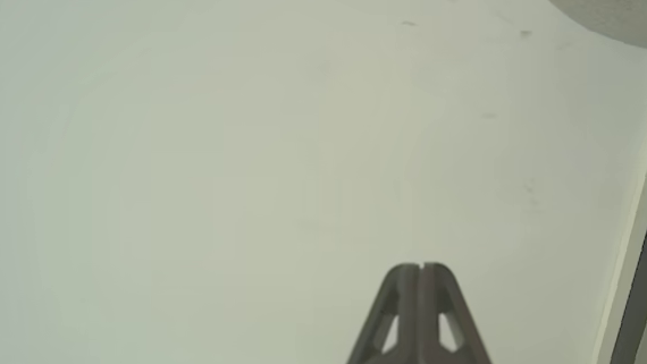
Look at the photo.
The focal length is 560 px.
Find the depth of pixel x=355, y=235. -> 26 inches from the camera.
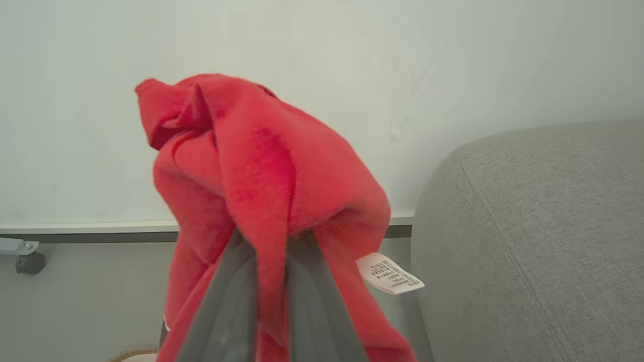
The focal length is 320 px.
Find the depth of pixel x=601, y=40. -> 18 inches from the camera.
